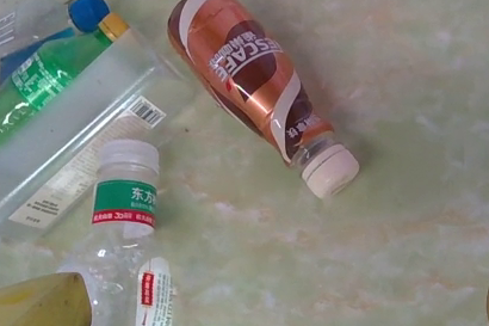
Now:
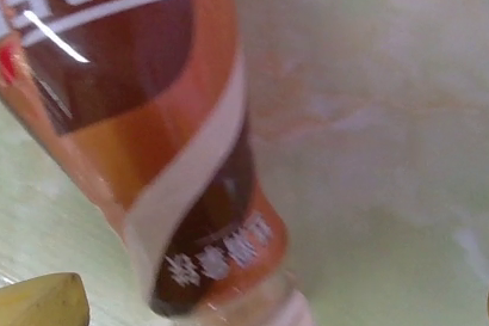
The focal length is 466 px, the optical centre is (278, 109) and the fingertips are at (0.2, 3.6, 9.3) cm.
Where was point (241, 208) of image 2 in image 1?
[307, 111]
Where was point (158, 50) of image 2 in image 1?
[266, 68]
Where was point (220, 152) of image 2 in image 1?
[293, 93]
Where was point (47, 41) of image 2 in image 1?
[237, 73]
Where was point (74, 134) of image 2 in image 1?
[249, 98]
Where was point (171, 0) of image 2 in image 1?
[267, 54]
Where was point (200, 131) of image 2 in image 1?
[286, 88]
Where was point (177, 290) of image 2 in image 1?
[292, 141]
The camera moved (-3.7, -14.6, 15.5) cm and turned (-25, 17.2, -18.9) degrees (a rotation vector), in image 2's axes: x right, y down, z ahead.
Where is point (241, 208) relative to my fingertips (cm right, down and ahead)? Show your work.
Same point in image 1: (307, 111)
Lens distortion: small
Corrected for the turn = (307, 111) rotated by (25, -17.2, 18.9) degrees = (196, -121)
Shift in y = -121 - 208 = -329 px
Pixels from centre = -121 - 109 = -230 px
Depth = (focal length · move down - pixels from centre · move ahead) / shift = (466 · (-14.6) - (-230) · 15.5) / (-329) = (-6803.6 - (-3565)) / (-329) = -3238.6 / (-329) = 9.8 cm
Right of the camera = (x - centre x) · depth / focal length = (241 - 278) · 9.8 / 466 = -0.8 cm
Down from the camera = (y - centre y) · depth / focal length = (208 - 109) · 9.8 / 466 = 2.1 cm
Offset = (right, down, depth) - fingertips = (-0.8, 2.1, 9.8) - (0.2, 3.6, 9.3) = (-1.0, -1.5, 0.5) cm
Between the fingers? maybe
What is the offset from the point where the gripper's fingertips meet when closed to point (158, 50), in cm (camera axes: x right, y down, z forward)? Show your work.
Same point in image 1: (266, 68)
Lens distortion: small
Corrected for the turn = (266, 68) rotated by (25, -17.2, 18.9) degrees = (164, -195)
Shift in y = -195 - 50 = -245 px
Pixels from centre = -195 - 109 = -304 px
Depth = (focal length · move down - pixels from centre · move ahead) / shift = (466 · (-14.6) - (-304) · 15.5) / (-245) = (-6803.6 - (-4712)) / (-245) = -2091.6 / (-245) = 8.5 cm
Right of the camera = (x - centre x) · depth / focal length = (158 - 278) · 8.5 / 466 = -2.2 cm
Down from the camera = (y - centre y) · depth / focal length = (50 - 109) · 8.5 / 466 = -1.1 cm
Offset = (right, down, depth) - fingertips = (-2.2, -1.1, 8.5) - (0.2, 3.6, 9.3) = (-2.4, -4.7, -0.8) cm
Between the fingers? no
